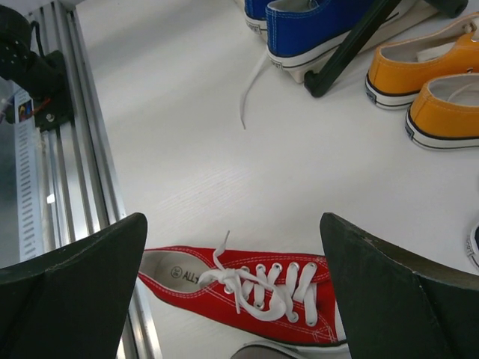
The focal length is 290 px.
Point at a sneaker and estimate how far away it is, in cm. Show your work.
Location: (443, 115)
Opposite edges: (442, 77), (442, 149)
Apparent span = 149 - 77 = 72 px
True span ≈ 7.6 cm
Depth = focal length * true span / apparent span = 290 * 7.6 / 72 = 30.6 cm
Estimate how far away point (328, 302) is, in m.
0.259
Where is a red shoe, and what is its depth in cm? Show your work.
Location: (283, 303)
Opposite edges: (239, 328), (253, 252)
Apparent span = sqrt((253 - 239)^2 + (328 - 252)^2) = 77 px
True span ≈ 7.1 cm
Depth = focal length * true span / apparent span = 290 * 7.1 / 77 = 26.7 cm
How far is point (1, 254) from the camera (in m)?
0.427
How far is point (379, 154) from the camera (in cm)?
34.6
